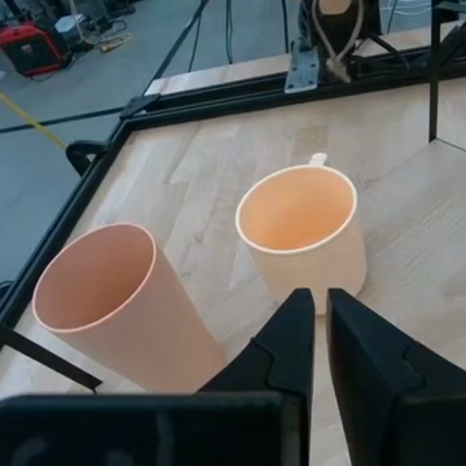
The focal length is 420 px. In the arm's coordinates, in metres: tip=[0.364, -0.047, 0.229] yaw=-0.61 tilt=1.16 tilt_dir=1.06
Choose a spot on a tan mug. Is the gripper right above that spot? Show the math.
Tan mug: at (121, 263)
Going straight down, the gripper lands: below the image
Offset right in the image ~ -0.138 m
Offset up in the image ~ 0.119 m
Image right, in the arm's axes = (cos(yaw), sin(yaw)) = (cos(-0.61), sin(-0.61)) = (0.820, -0.573)
Image up, in the arm's axes = (-sin(yaw), cos(yaw)) = (0.573, 0.820)
Move = offset right * image right + offset up * image up = -0.138 * (0.820, -0.573) + 0.119 * (0.573, 0.820) = (-0.045, 0.177) m
Target = tip + move = (0.364, -0.047) + (-0.045, 0.177) = (0.319, 0.130) m
Distance to move = sqrt((-0.045)**2 + 0.177**2) = 0.183 m
Lined up (within 0.02 m)? 0.183 >= 0.02, so no
